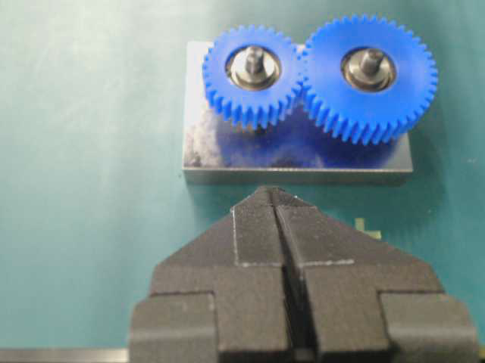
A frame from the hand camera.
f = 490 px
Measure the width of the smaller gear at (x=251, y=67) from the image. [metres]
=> 0.060 metres
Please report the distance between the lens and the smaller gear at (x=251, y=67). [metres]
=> It's 0.291 metres away.
